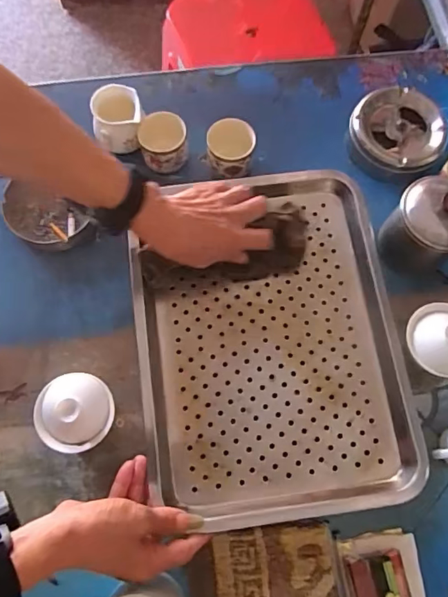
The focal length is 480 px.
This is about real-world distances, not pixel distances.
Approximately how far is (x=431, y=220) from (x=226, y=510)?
14.85 inches

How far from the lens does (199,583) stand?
1.602 feet

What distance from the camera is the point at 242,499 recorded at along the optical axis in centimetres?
49.3

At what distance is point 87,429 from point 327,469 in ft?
0.840

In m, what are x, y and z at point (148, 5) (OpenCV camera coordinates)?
(-0.251, -0.983, 1.596)

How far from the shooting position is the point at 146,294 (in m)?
0.559

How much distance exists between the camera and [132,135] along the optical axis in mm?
604

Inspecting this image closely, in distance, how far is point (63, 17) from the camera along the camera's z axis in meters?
1.613

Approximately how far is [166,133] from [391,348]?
14.75 inches

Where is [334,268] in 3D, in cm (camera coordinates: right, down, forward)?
(13.3, -3.6, 57.2)

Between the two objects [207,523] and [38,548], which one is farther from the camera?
[207,523]

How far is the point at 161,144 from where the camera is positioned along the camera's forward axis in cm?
58.8

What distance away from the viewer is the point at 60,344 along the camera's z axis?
1.859ft

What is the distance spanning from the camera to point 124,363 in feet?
1.843

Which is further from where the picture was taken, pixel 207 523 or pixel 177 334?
pixel 177 334

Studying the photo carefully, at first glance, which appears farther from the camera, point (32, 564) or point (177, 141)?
point (177, 141)

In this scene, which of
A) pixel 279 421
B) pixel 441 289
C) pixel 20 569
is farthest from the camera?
pixel 441 289

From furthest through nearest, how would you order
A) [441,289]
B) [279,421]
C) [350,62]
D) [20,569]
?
1. [350,62]
2. [441,289]
3. [279,421]
4. [20,569]

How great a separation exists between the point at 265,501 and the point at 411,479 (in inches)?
5.83

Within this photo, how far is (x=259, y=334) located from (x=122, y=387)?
0.170 metres

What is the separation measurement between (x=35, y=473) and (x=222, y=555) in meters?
0.221

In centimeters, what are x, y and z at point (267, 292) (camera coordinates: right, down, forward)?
(5.2, -0.7, 56.2)

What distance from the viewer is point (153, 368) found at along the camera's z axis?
1.758ft
